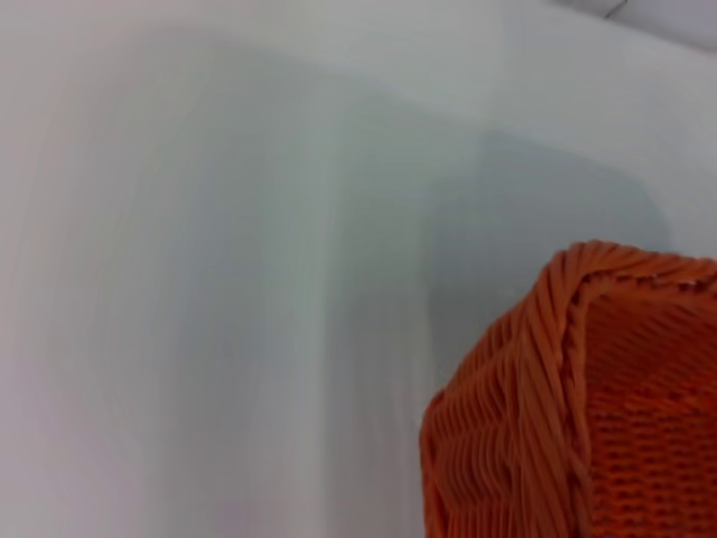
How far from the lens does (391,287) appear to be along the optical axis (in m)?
0.366

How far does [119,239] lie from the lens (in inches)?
12.46

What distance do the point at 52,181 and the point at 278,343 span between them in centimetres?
12.7

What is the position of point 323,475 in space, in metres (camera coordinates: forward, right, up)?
(0.327, -0.013, -0.097)

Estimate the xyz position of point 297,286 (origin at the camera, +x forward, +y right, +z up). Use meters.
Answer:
(0.345, -0.027, -0.007)

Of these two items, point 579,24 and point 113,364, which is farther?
point 579,24

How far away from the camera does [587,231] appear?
430 mm

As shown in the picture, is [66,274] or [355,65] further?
[355,65]

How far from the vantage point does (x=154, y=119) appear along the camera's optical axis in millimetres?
336

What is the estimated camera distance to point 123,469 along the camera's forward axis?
0.970 feet

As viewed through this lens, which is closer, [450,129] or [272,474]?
[272,474]

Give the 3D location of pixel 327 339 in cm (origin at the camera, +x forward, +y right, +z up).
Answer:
(34.4, -1.2, -3.4)

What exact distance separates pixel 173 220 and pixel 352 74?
0.446 ft

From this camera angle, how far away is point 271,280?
1.118 feet

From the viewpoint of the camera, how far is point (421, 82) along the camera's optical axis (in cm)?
40.5

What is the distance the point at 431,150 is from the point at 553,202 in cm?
8.8

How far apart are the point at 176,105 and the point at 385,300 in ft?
0.478

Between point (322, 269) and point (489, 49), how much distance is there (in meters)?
0.190

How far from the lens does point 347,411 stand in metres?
0.339

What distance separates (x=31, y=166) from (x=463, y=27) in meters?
0.265

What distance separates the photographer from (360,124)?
38.2 cm
